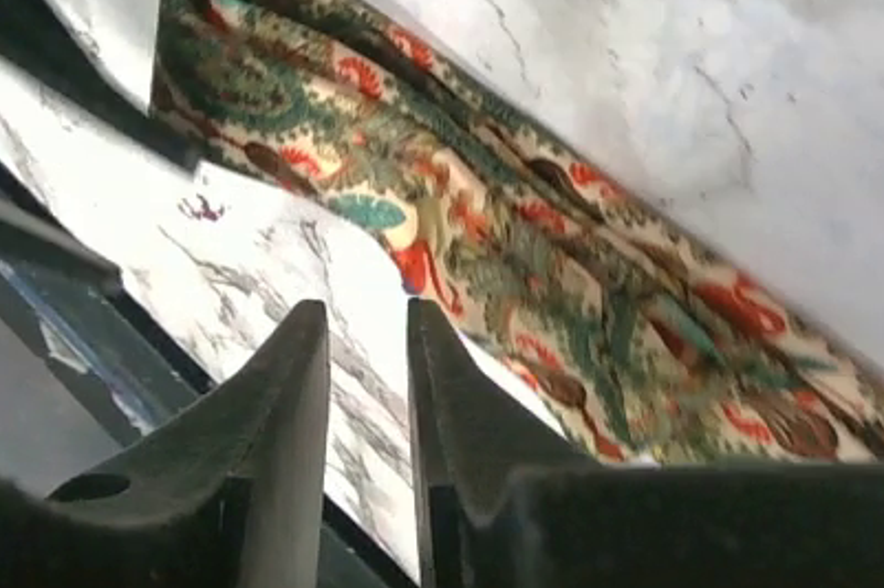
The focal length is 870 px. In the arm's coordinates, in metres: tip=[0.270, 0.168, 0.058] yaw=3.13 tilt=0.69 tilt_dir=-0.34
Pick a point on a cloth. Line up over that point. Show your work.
Cloth: pixel (664, 357)
Where the gripper would land: (457, 236)
Offset right in the image ~ 0.042 m
Offset up in the image ~ -0.012 m
Image right, in the arm's axes = (cos(yaw), sin(yaw)) = (cos(3.13), sin(3.13)) = (-1.000, 0.012)
Image up, in the arm's axes = (-sin(yaw), cos(yaw)) = (-0.012, -1.000)
Move = offset right * image right + offset up * image up = 0.042 * (-1.000, 0.012) + (-0.012) * (-0.012, -1.000) = (-0.042, 0.013) m
Goal = tip + move = (0.270, 0.168) + (-0.042, 0.013) = (0.228, 0.181) m
Length of the move = sqrt((-0.042)**2 + 0.013**2) = 0.044 m
Lined up before the move (within 0.02 m)? 0.044 >= 0.02, so no
